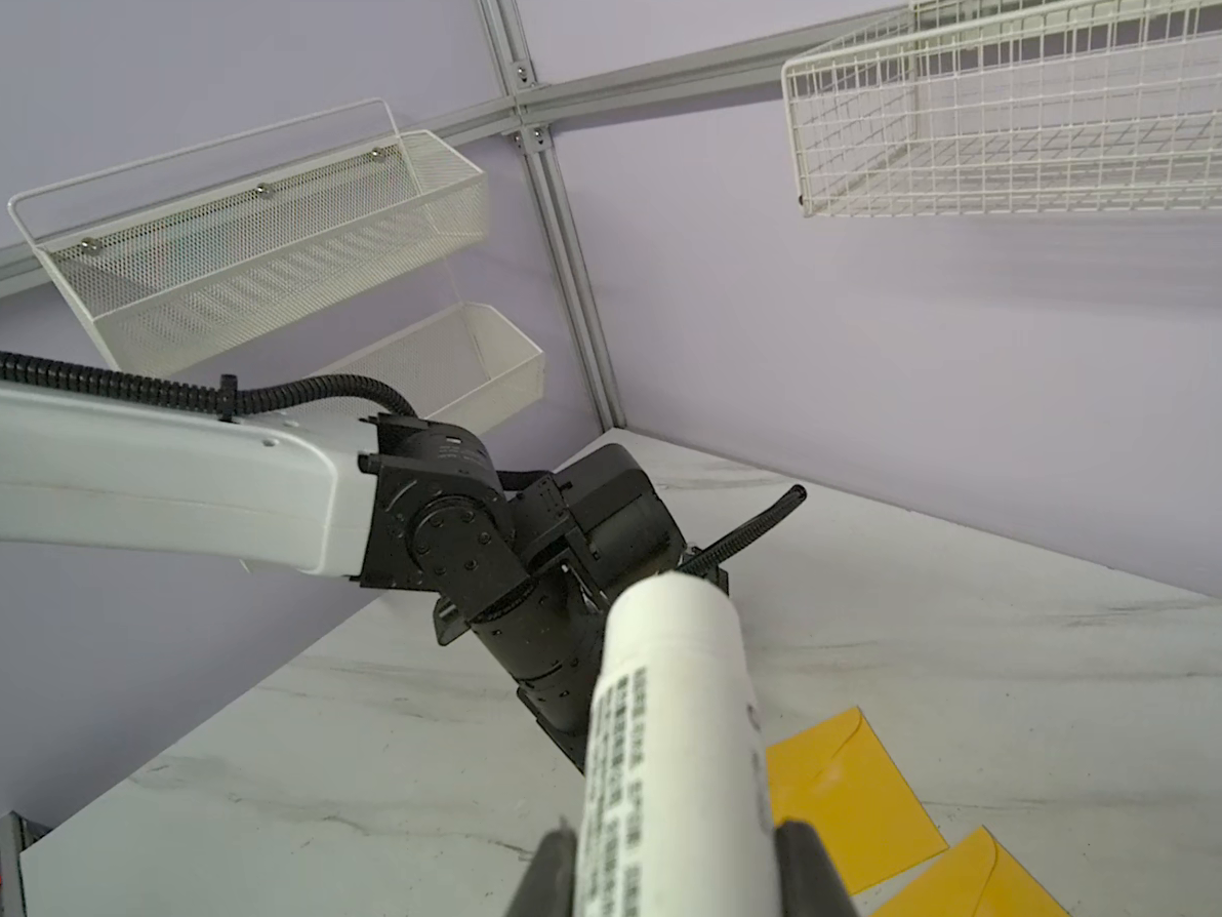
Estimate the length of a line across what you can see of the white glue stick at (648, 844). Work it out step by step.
Physical span: about 2.1 cm
Edge pixels: (578, 851), (770, 833)
Span in the image = sqrt((770 - 578)^2 + (851 - 833)^2) = 193 px
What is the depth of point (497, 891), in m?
0.456
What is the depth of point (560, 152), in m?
0.832
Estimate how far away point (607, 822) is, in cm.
7.5
